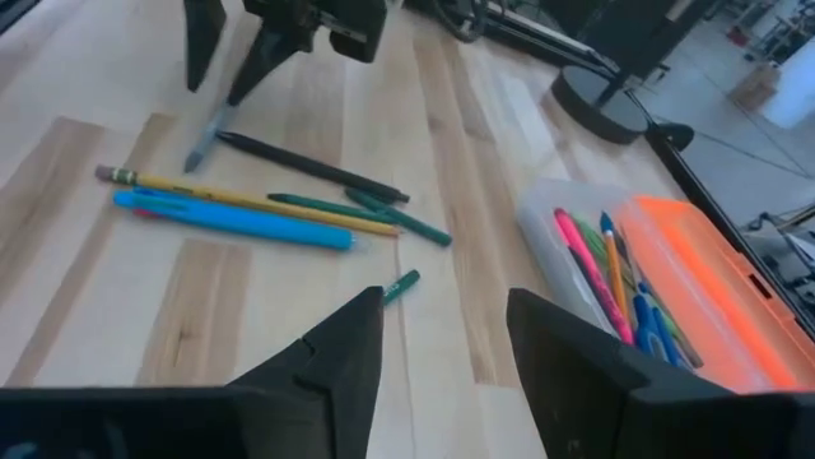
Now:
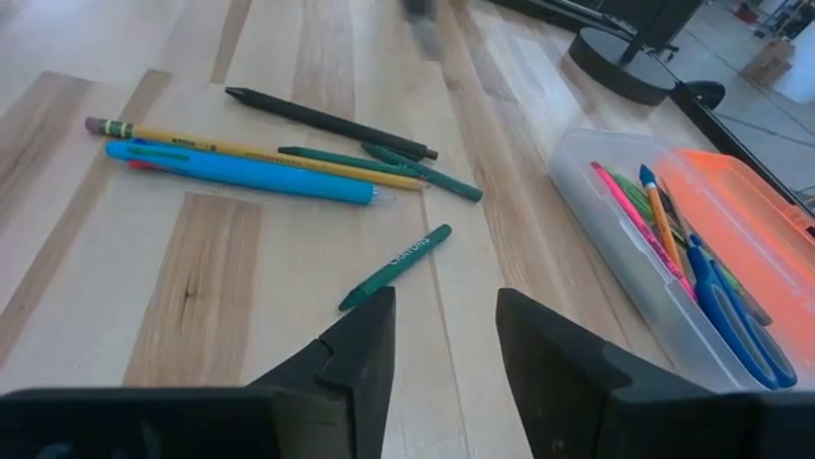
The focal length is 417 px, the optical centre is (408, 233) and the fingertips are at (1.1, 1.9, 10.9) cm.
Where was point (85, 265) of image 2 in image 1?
[94, 308]
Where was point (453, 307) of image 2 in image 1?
[416, 351]
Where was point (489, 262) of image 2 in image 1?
[452, 306]
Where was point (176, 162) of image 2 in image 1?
[176, 212]
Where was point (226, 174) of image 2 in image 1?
[220, 221]
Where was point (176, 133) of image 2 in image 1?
[176, 180]
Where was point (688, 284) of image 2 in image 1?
[629, 331]
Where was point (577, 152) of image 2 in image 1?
[543, 201]
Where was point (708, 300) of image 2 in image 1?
[645, 347]
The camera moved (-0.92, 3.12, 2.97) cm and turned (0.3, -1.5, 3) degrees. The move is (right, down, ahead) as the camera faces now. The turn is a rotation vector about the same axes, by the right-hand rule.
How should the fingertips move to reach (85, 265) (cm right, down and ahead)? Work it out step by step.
Same point in image 1: (94, 308)
Lens distortion: small
Corrected for the turn = (94, 308) rotated by (-0.3, 1.5, -3) degrees = (115, 325)
Shift in y = 325 - 265 = 60 px
Pixels from centre = 325 - 233 = 92 px
Depth = (focal length × move down - pixels from centre × move ahead) / shift = (417 × 3.12 - 92 × 2.97) / 60 = (1301.04 - 273.24) / 60 = 1027.8 / 60 = 17.1 cm
Right of the camera ≈ -13.4 cm
Down from the camera ≈ 1.4 cm
From the fingertips = (right, down, depth) - fingertips = (-13.4, 1.4, 17.1) - (1.1, 1.9, 10.9) = (-14.5, -0.5, 6.2) cm
Between the fingers? no
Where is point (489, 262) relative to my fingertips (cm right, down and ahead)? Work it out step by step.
Same point in image 1: (452, 306)
Lens distortion: small
Corrected for the turn = (452, 306) rotated by (-0.3, 1.5, -3) degrees = (467, 306)
Shift in y = 306 - 262 = 44 px
Pixels from centre = 306 - 233 = 73 px
Depth = (focal length × move down - pixels from centre × move ahead) / shift = (417 × 3.12 - 73 × 2.97) / 44 = (1301.04 - 216.81) / 44 = 1084.23 / 44 = 24.6 cm
Right of the camera = (x - centre x) × depth / focal length = (489 - 408) × 24.6 / 417 = 4.8 cm
Down from the camera = (y - centre y) × depth / focal length = (262 - 233) × 24.6 / 417 = 1.7 cm
From the fingertips = (right, down, depth) - fingertips = (4.8, 1.7, 24.6) - (1.1, 1.9, 10.9) = (3.7, -0.2, 13.7) cm
Between the fingers? no
